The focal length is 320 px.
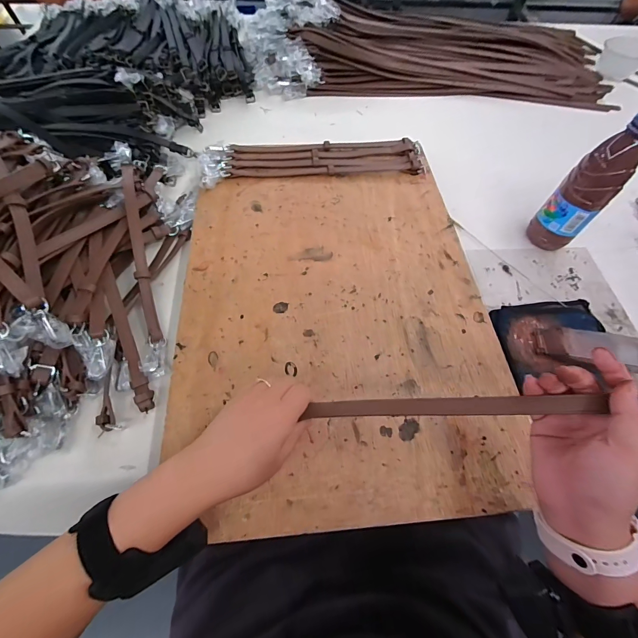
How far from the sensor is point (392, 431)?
0.354 metres

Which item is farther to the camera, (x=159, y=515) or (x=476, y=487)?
(x=476, y=487)

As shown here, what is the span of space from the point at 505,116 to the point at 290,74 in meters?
0.511

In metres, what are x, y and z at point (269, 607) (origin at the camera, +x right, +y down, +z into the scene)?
(-0.055, 0.321, 0.361)

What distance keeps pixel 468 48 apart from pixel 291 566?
3.681 feet

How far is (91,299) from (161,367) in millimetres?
121

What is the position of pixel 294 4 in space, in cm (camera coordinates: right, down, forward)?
(-5.7, -72.4, 74.6)

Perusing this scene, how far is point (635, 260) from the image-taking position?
1.791 ft

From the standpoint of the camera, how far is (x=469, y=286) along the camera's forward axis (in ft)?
1.495

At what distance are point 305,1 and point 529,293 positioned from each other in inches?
32.17

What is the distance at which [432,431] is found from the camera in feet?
1.169

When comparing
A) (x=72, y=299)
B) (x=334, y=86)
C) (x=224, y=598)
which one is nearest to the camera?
(x=224, y=598)

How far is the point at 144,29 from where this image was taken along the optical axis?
790 mm

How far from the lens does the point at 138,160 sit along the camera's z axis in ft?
1.859

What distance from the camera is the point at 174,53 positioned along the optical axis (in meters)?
0.713

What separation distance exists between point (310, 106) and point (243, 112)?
0.493ft

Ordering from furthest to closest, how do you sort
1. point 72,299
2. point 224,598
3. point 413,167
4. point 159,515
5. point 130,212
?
point 413,167 → point 130,212 → point 72,299 → point 224,598 → point 159,515

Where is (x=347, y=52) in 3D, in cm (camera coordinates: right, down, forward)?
(6.5, -61.8, 75.2)

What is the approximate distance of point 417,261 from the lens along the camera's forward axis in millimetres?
472

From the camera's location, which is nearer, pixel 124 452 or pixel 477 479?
pixel 477 479

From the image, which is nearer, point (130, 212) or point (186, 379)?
point (186, 379)

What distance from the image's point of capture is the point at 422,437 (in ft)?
1.158

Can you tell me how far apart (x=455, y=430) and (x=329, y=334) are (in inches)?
7.05
